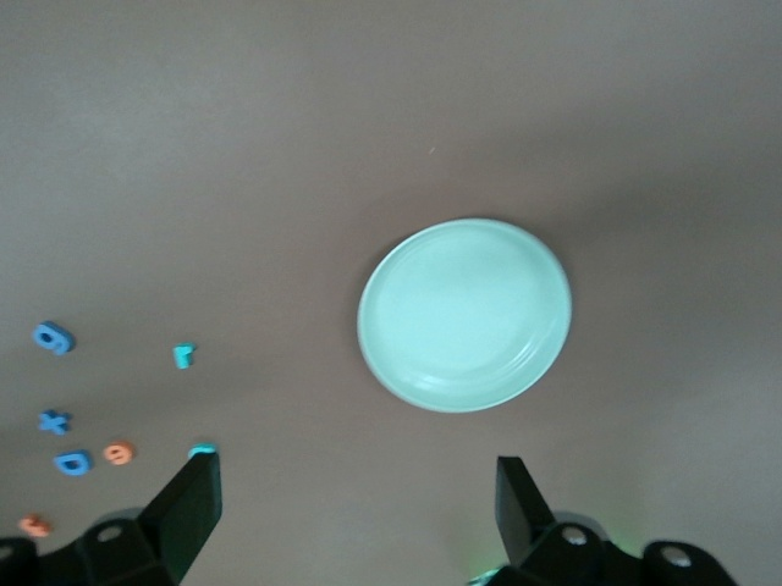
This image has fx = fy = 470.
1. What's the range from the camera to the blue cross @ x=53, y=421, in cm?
approximately 49.9 cm
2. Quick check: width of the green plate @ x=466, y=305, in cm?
approximately 20.1 cm
